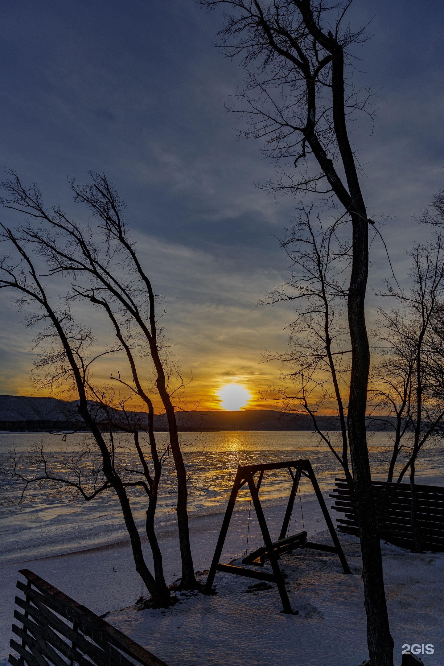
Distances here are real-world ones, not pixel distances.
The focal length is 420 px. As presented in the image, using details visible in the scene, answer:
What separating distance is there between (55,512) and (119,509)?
3.22m

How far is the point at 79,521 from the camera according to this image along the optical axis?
774 inches

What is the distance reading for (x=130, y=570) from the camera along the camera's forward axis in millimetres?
11961

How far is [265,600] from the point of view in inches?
261

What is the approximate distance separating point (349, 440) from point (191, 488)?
27267mm

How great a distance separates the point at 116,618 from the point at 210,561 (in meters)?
6.14

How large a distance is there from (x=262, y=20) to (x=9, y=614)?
1160 cm

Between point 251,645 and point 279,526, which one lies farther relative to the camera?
point 279,526

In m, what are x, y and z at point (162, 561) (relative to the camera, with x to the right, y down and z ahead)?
(-1.81, 7.00, 12.75)

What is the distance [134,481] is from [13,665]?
28263mm

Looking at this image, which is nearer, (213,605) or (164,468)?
(213,605)

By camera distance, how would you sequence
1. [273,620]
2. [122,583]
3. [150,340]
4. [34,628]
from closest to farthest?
[34,628] → [273,620] → [150,340] → [122,583]

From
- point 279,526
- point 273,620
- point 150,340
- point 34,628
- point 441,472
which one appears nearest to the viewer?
point 34,628

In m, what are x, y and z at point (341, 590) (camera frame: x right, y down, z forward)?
(1.93, 4.18, 6.76)

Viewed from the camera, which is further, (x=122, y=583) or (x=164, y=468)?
(x=164, y=468)

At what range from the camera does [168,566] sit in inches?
471

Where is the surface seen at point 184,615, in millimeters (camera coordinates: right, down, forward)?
(-554, 4216, 6211)

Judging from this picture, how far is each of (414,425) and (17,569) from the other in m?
11.9

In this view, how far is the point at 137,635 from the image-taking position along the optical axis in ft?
18.5

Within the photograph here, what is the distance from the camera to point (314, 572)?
25.4 feet

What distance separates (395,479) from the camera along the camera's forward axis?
36844mm

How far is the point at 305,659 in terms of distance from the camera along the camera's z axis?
4832 millimetres

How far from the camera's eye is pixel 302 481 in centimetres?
3372
